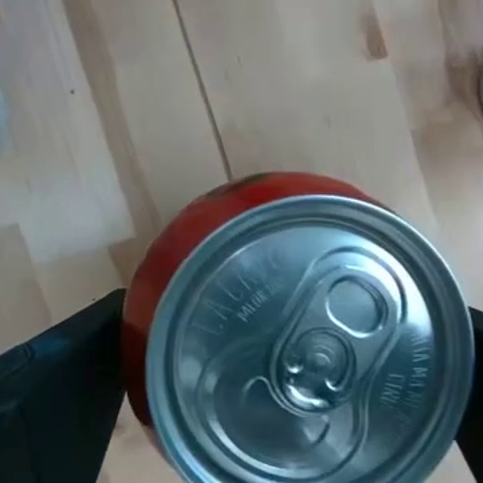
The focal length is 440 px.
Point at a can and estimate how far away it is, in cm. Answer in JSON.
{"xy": [301, 353], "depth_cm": 7.5}
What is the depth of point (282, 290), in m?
0.075
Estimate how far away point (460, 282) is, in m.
0.208
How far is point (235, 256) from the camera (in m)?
0.074
